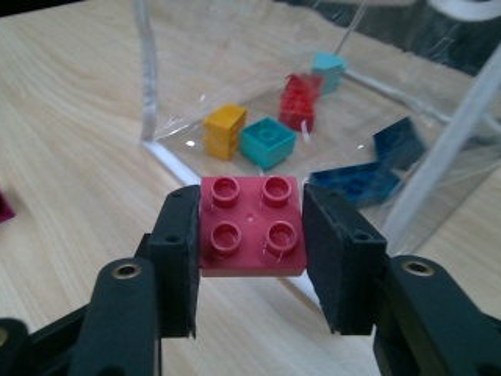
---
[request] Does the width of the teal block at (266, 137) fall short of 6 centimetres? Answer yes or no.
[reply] Yes.
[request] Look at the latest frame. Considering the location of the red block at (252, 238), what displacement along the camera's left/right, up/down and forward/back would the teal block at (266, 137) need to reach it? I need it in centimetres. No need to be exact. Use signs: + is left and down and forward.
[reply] 3, 6, -16
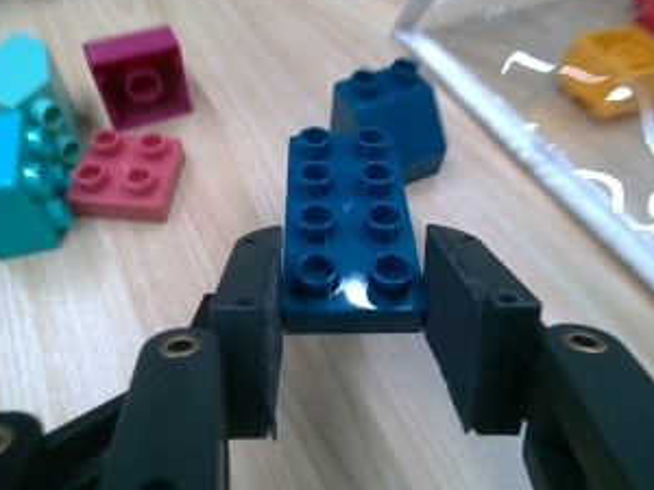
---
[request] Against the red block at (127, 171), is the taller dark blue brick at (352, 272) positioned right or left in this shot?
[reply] right
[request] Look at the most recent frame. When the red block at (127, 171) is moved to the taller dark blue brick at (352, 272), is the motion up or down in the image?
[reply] down
